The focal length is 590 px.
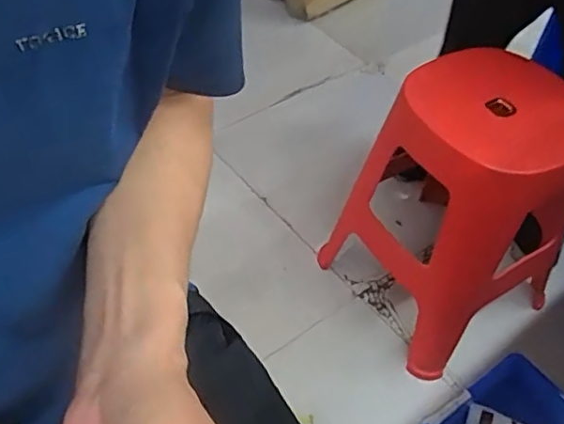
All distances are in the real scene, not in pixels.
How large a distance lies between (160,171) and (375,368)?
2.968 feet

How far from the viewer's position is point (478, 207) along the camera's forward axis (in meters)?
0.952

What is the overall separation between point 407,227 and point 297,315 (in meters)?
0.389

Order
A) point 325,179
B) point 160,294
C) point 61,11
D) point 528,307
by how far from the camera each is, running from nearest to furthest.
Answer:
point 61,11
point 160,294
point 528,307
point 325,179

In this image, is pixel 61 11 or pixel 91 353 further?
pixel 91 353

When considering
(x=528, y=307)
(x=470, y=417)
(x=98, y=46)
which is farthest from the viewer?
(x=528, y=307)

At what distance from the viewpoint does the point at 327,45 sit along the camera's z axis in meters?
1.893

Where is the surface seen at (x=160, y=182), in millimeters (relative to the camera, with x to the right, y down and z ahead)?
(-78, -19, 386)

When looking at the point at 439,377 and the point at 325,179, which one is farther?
the point at 325,179

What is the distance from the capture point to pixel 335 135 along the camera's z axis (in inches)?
71.29

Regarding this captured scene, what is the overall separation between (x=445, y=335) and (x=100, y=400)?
0.902 m

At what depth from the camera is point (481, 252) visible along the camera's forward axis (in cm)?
100.2

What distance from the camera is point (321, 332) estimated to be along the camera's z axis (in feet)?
4.050

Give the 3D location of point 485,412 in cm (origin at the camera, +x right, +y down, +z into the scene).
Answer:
(37.2, 36.5, 105.9)

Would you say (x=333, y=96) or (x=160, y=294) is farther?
(x=333, y=96)

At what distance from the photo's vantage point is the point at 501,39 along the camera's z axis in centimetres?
114.9

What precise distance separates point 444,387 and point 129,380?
0.973 meters

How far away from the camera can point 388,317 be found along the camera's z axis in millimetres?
1240

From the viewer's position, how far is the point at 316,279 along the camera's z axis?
4.296ft

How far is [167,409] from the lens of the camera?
0.264m

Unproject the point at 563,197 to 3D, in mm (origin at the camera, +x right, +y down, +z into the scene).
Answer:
(545, -27, 1128)

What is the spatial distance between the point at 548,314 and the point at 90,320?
1.175 metres

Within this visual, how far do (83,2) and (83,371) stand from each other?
177mm
